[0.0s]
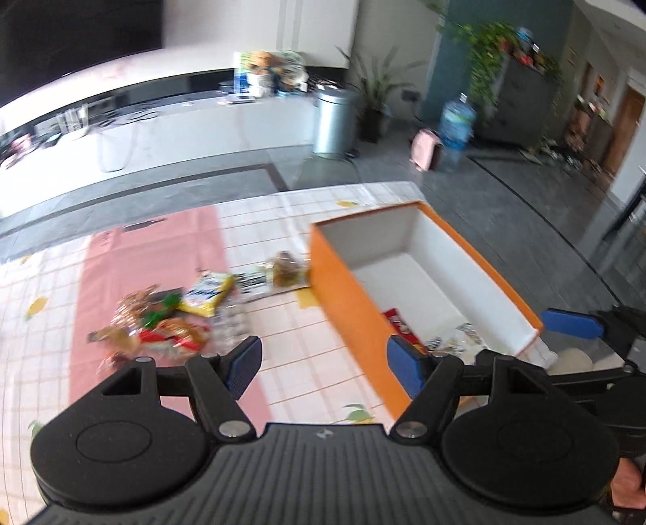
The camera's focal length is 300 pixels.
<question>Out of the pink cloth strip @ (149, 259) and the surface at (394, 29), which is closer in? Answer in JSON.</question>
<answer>{"value": "pink cloth strip @ (149, 259)"}</answer>
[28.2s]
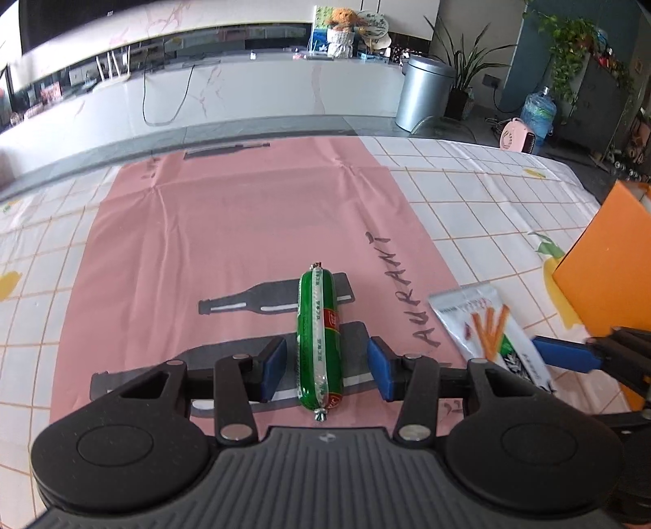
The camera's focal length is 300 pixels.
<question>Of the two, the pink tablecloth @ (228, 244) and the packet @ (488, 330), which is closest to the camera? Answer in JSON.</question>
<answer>{"value": "packet"}</answer>
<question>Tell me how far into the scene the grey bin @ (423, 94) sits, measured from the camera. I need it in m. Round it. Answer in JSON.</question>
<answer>{"value_m": 1.2}</answer>
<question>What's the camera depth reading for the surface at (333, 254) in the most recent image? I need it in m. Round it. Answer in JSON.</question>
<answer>{"value_m": 0.2}</answer>
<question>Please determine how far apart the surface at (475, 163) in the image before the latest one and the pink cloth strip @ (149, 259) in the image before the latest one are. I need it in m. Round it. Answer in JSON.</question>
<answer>{"value_m": 2.3}</answer>
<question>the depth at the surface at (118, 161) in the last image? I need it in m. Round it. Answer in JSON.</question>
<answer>{"value_m": 1.0}</answer>
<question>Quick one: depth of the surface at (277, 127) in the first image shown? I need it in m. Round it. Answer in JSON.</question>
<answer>{"value_m": 1.6}</answer>
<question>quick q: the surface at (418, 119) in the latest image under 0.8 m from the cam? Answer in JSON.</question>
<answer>{"value": false}</answer>
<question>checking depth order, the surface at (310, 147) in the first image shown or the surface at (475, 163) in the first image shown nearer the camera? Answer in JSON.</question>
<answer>{"value": "surface at (310, 147) in the first image shown"}</answer>
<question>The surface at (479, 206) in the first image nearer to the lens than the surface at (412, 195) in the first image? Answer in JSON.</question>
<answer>{"value": false}</answer>
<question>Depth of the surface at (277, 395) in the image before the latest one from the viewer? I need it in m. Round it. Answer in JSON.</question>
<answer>{"value_m": 0.3}</answer>
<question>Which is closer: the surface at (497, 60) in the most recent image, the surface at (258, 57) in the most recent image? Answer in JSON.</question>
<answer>{"value": "surface at (258, 57) in the most recent image"}</answer>
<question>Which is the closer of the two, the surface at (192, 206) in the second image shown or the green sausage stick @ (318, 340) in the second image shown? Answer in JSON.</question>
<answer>{"value": "green sausage stick @ (318, 340) in the second image shown"}</answer>
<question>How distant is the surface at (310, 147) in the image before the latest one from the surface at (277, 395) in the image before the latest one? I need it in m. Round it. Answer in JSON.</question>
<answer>{"value_m": 1.7}</answer>
